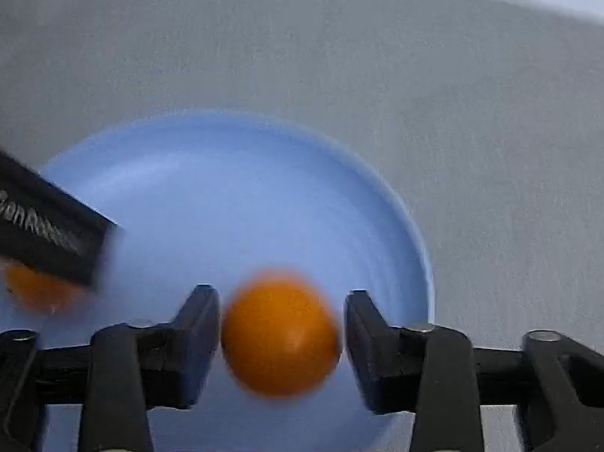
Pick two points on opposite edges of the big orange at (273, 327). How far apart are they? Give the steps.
Physical size ≈ 2.9 cm
Opposite edges: (248, 283), (309, 390)
Apparent size = √((309 - 248)² + (390 - 283)²) = 123 px
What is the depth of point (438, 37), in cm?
36.4
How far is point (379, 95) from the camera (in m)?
0.324
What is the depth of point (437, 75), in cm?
33.6
